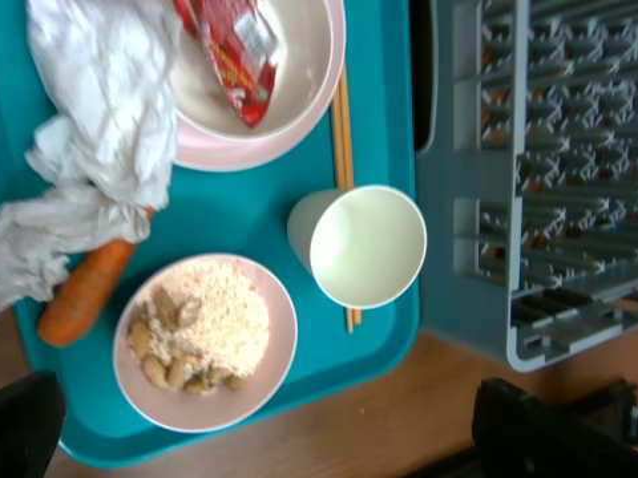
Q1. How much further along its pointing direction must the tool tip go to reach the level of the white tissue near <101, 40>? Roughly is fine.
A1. 16 centimeters

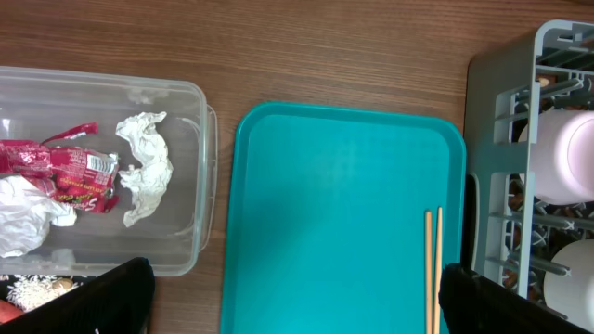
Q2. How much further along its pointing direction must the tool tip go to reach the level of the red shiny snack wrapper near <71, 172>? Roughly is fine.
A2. 24 centimeters

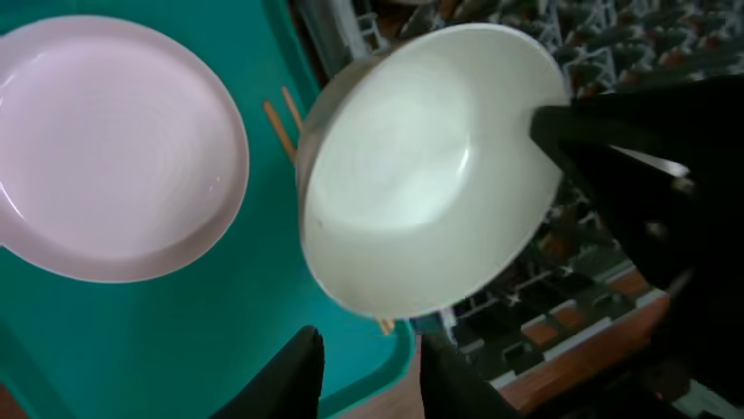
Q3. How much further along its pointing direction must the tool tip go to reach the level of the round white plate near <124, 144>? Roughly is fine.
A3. 20 centimeters

